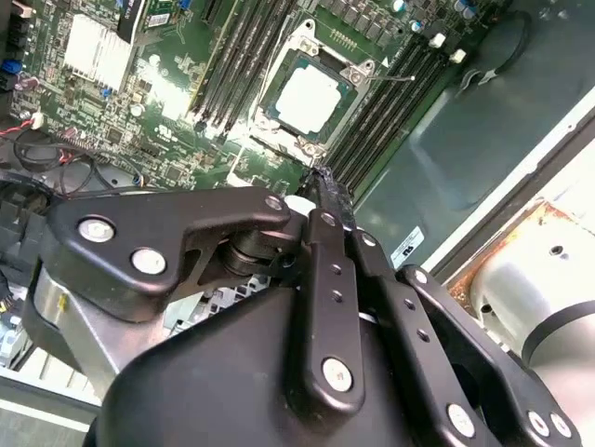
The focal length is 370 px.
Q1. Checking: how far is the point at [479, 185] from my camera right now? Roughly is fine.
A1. Somewhere near 8 in.

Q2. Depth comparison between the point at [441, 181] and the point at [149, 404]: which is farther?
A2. The point at [441, 181] is further.

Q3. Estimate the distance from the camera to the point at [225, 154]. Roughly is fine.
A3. Somewhere near 13 in.

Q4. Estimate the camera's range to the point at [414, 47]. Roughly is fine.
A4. The depth is 11 in.

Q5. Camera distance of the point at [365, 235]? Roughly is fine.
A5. That's 6 in.

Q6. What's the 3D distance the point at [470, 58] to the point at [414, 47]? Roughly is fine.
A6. Straight line: 2 in.

